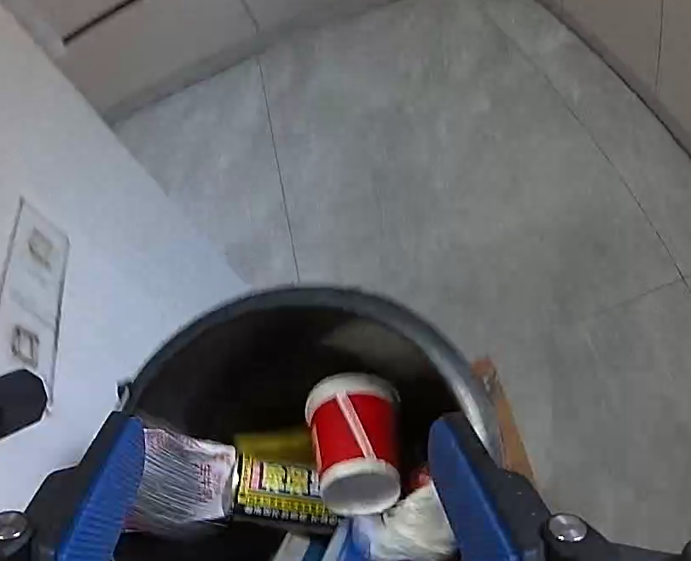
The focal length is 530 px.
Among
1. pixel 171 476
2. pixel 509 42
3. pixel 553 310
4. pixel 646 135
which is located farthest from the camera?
pixel 509 42

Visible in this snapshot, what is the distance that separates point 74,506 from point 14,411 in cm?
7.7

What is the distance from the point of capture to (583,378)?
87.2cm

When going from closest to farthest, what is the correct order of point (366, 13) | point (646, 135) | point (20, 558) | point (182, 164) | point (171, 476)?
point (20, 558) < point (171, 476) < point (646, 135) < point (182, 164) < point (366, 13)

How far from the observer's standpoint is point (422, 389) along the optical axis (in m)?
0.337

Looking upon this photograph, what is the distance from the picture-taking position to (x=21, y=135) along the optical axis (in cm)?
44.6

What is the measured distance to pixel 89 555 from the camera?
7.4cm

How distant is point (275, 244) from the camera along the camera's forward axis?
126.4cm

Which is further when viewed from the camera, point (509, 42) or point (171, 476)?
point (509, 42)

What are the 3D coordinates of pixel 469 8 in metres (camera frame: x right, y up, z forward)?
(0.435, 0.900, 1.544)

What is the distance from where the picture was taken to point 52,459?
1.169 ft

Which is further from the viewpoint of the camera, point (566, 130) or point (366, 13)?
point (366, 13)

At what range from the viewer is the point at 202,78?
5.864ft

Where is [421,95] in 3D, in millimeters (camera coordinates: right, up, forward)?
(221, 514, 1386)

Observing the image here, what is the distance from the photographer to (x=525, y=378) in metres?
0.911

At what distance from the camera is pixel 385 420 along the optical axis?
339 millimetres

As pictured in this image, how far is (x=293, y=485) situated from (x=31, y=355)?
0.241 metres

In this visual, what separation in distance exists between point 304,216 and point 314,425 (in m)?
0.972

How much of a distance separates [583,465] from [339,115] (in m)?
1.103

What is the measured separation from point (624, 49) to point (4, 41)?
1274mm

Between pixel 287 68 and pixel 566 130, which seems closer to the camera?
pixel 566 130

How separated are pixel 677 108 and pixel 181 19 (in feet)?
4.952

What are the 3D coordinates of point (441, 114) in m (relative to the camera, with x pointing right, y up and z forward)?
(0.260, 0.436, 1.323)
